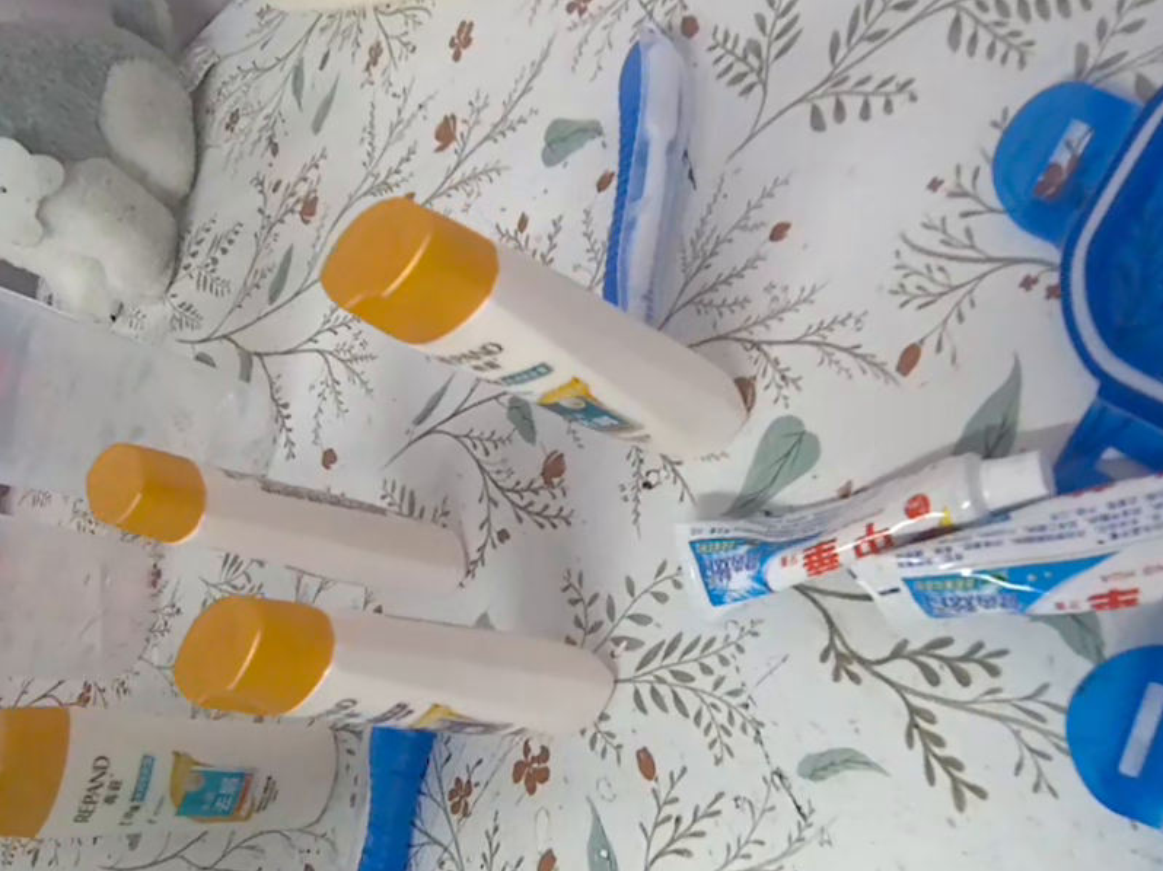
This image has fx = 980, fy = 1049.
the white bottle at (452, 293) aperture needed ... 2.9 centimetres
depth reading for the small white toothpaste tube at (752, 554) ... 25.6 centimetres
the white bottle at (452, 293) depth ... 20.9 centimetres
